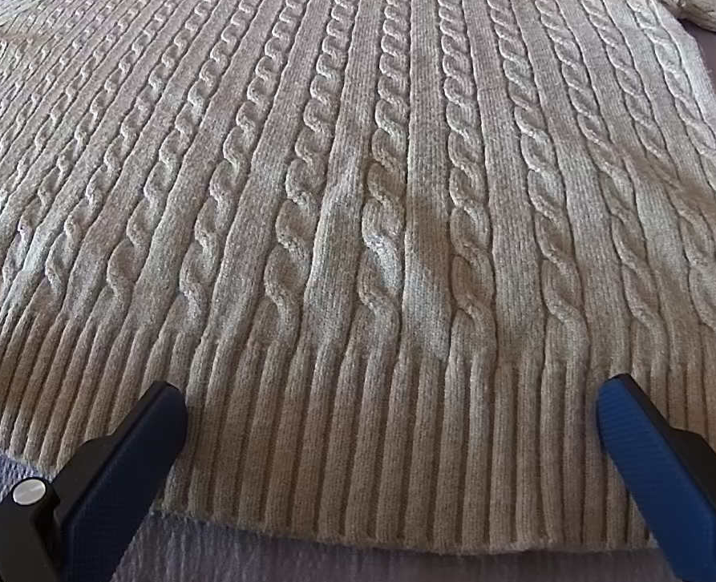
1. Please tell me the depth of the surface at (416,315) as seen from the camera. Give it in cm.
12.9cm
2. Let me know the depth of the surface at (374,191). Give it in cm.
15.4cm
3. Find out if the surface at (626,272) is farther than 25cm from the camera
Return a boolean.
False
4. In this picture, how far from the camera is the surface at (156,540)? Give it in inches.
4.1in
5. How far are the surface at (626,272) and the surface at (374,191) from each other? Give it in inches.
3.2in
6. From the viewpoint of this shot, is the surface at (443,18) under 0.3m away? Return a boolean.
True
